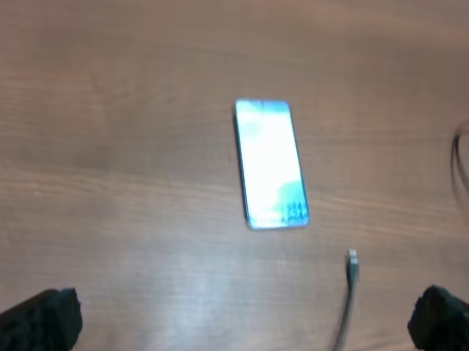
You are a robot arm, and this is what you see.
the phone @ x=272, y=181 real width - 7 cm
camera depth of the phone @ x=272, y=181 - 40 cm
